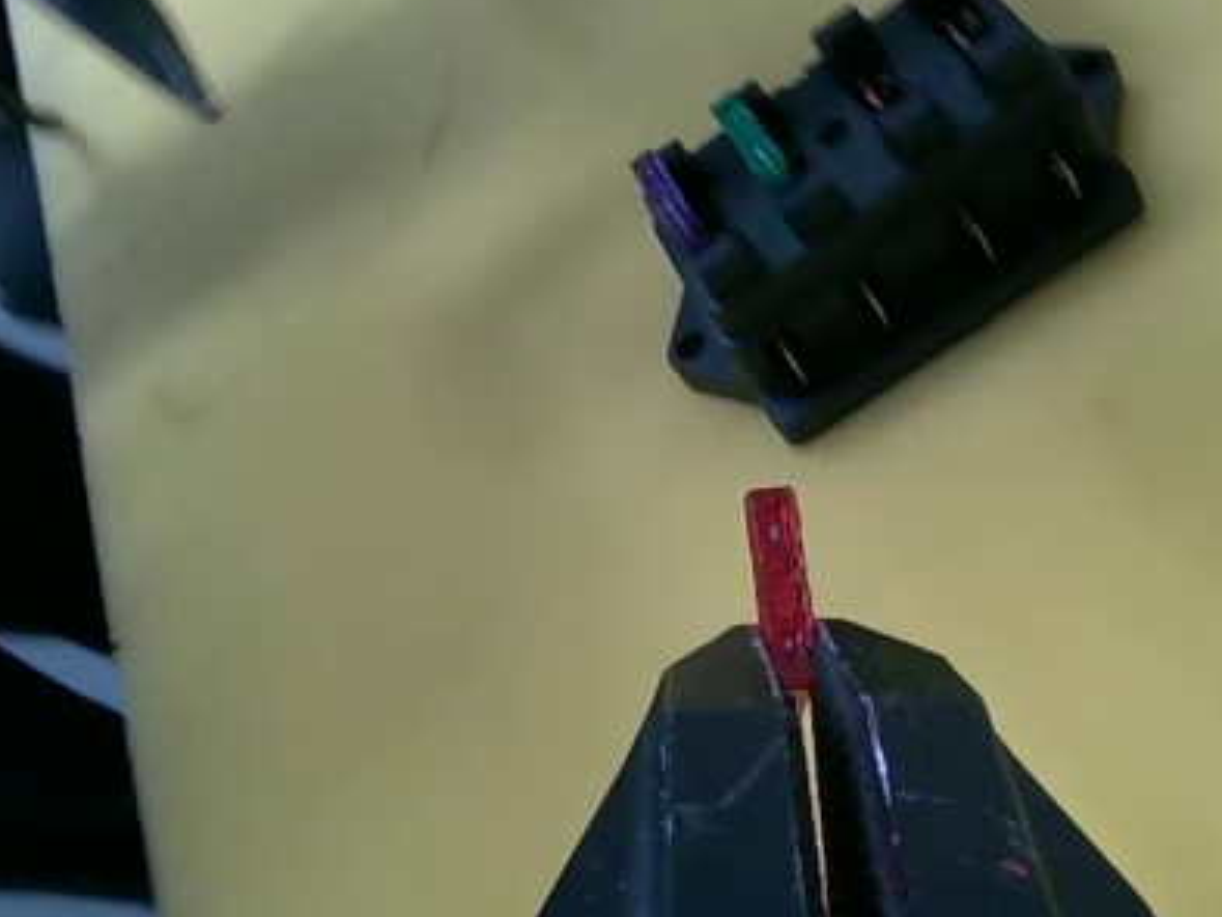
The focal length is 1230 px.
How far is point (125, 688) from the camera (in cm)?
26.5
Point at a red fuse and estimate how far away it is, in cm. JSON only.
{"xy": [791, 632], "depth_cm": 9.8}
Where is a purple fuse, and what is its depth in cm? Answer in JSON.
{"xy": [666, 200], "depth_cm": 19.0}
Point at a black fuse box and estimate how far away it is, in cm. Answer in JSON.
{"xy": [875, 206], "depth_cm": 17.7}
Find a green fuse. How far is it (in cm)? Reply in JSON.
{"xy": [763, 153], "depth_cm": 18.2}
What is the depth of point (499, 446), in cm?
22.8
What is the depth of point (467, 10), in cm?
30.6
